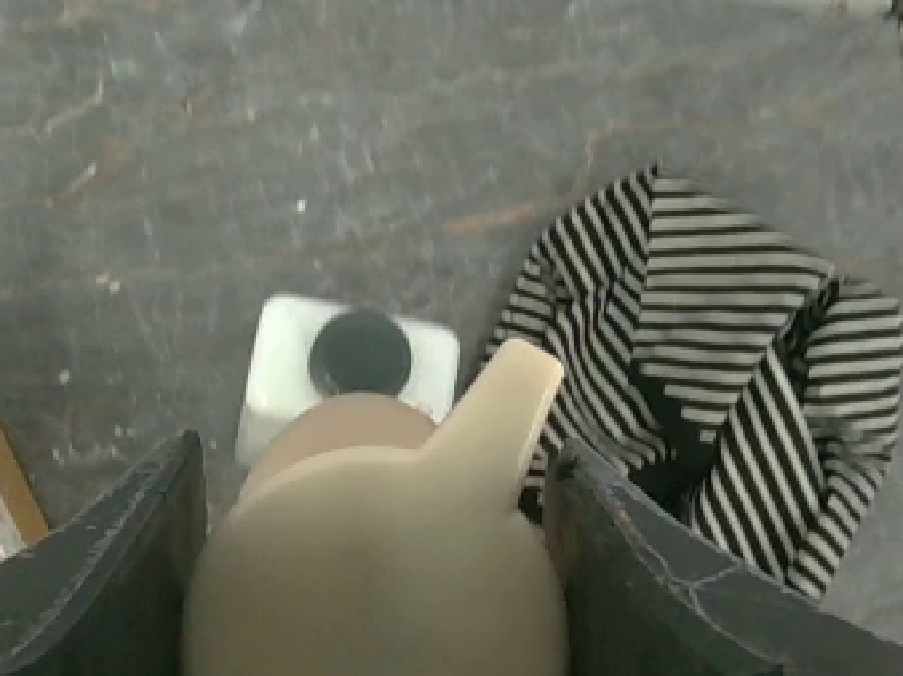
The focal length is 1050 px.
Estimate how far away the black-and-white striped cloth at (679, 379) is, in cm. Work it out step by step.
Real span ≈ 19.7 cm
Opposite edges: (509, 302), (883, 472)
Apparent span = sqrt((883 - 509)^2 + (472 - 302)^2) = 411 px
Distance from the camera = focal length * real span / apparent span = 1050 * 19.7 / 411 = 50.3 cm
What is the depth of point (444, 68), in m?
0.594
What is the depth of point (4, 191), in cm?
53.5
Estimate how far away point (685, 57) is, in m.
0.623
